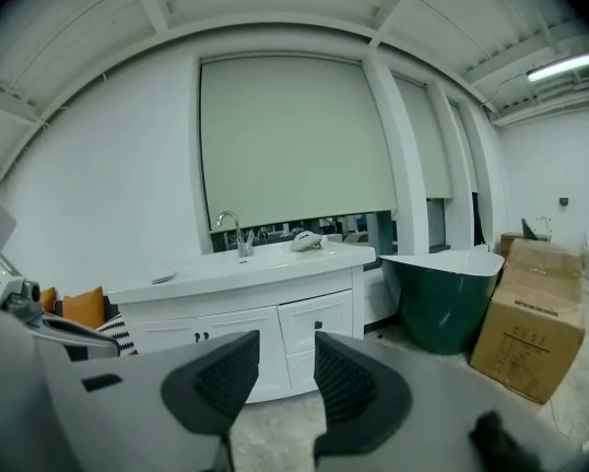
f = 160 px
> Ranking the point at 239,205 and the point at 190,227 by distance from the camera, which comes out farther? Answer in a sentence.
Measured from the camera, the farther of the point at 239,205 and the point at 190,227 is the point at 239,205.
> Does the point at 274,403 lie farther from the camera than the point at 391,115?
no
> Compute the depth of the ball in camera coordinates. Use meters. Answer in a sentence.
I can't see the ball here.
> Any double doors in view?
yes
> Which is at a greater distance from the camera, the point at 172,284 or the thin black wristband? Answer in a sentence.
I can't spot any thin black wristband.
